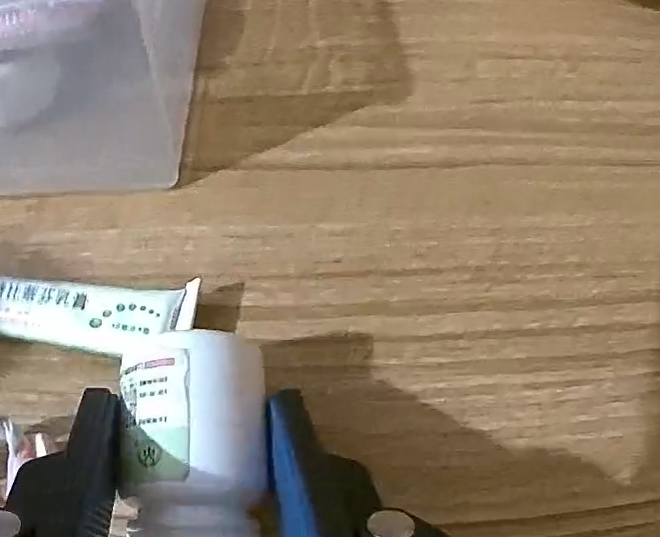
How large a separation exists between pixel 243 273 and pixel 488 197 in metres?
0.076

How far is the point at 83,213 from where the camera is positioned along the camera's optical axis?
0.175 meters

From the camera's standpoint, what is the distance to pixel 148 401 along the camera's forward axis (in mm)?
104

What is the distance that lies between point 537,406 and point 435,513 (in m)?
0.036

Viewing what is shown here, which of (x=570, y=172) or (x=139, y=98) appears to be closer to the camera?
(x=139, y=98)

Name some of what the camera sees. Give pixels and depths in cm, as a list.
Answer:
- white ointment tube (49, 308): 13.9 cm
- white pill bottle (199, 455): 10.0 cm

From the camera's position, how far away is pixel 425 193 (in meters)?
0.179

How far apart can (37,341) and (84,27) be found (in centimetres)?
7.9

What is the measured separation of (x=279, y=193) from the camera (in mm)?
179

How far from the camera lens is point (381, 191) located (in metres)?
0.180

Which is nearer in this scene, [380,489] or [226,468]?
[226,468]

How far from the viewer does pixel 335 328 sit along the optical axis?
15.2cm

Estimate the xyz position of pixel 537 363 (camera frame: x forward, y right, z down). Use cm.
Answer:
(14.7, 5.2, 2.3)

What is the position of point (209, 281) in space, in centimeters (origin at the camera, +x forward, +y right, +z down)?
(16.0, -3.2, 0.3)

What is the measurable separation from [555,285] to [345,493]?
0.098 metres

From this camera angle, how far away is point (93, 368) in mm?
143

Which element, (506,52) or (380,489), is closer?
(380,489)

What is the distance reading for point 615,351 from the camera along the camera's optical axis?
148 mm
